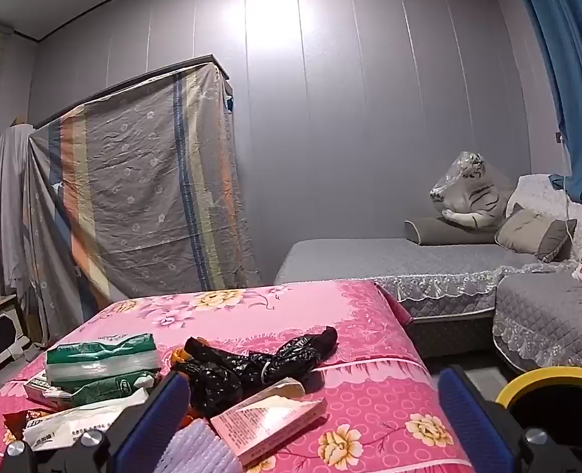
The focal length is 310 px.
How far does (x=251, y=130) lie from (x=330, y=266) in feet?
3.89

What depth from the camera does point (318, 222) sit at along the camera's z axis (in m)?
2.13

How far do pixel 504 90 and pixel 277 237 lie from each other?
2223 millimetres

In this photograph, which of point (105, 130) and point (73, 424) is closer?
point (73, 424)

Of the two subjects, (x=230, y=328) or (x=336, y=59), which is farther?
(x=336, y=59)

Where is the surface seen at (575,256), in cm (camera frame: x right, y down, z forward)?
(145.0, 3.2, 109.3)

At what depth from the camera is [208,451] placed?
20.7cm

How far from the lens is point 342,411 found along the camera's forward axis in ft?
0.92

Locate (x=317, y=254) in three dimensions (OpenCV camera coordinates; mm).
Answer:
(142, 101, 1698)

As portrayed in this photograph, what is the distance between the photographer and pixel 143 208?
5.331ft

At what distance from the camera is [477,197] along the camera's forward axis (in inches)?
71.34

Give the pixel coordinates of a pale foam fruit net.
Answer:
(182, 467)

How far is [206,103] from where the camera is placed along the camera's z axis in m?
1.55

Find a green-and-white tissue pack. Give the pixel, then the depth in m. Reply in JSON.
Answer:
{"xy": [101, 361], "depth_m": 0.312}

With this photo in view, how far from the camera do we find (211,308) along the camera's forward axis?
2.149 ft

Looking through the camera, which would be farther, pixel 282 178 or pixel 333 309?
pixel 282 178

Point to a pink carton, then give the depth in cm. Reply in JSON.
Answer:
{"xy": [268, 421], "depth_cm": 25.2}

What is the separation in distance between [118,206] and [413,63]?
7.238 feet

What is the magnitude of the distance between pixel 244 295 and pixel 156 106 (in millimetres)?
1394

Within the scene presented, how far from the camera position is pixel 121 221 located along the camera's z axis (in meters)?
1.64
